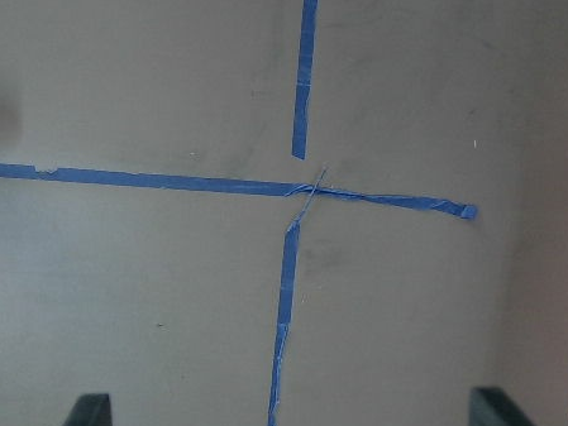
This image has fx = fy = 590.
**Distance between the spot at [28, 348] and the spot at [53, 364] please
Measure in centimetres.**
2.2 cm

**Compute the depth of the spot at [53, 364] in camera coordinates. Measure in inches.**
17.0 in

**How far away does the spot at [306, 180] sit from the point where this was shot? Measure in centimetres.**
42.6 cm

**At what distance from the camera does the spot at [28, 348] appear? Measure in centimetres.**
42.7 cm

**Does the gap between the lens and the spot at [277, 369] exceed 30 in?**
no

